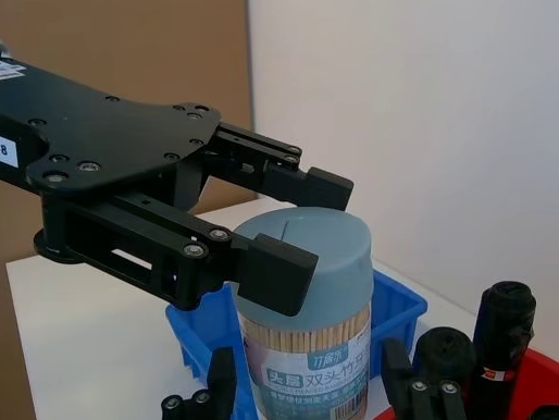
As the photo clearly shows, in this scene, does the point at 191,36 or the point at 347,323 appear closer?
the point at 347,323

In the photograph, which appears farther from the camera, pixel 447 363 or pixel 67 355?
pixel 67 355

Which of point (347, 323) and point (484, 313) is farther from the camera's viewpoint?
point (484, 313)

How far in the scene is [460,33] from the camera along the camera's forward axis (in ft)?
1.562

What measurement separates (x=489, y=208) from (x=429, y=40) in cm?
21.3

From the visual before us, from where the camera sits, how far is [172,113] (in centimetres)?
17.7

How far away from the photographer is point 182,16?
0.750 metres

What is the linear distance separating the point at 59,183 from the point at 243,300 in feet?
0.214

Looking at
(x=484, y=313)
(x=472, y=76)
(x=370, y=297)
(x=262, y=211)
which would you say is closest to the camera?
(x=370, y=297)

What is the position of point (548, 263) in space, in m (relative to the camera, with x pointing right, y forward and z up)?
(0.295, 0.452, -0.059)

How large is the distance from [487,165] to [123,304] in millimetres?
499

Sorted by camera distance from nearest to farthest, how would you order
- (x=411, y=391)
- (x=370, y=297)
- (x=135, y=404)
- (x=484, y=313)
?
(x=411, y=391)
(x=370, y=297)
(x=484, y=313)
(x=135, y=404)

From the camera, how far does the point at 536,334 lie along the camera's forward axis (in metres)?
0.481

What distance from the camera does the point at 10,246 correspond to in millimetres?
707

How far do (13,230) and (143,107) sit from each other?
0.651 m

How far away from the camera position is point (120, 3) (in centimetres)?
69.4

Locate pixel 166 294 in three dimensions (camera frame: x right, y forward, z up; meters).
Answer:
(-0.034, 0.131, -0.026)

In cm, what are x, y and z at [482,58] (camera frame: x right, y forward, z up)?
(22.2, 46.2, 16.6)

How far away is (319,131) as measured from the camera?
725 millimetres

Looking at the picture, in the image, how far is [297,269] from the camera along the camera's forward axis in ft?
0.374

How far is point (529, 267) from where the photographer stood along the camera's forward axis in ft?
1.546

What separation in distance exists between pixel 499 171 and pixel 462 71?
122mm

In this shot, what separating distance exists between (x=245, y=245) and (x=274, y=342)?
3.2cm
